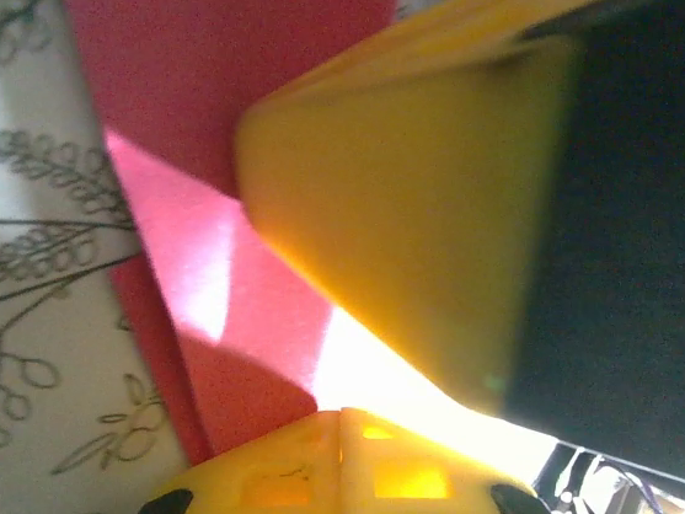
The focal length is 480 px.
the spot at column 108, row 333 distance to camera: 6 centimeters
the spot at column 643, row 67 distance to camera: 3 centimeters
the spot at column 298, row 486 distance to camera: 7 centimeters
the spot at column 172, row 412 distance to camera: 7 centimeters
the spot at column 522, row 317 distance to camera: 4 centimeters
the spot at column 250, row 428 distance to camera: 8 centimeters
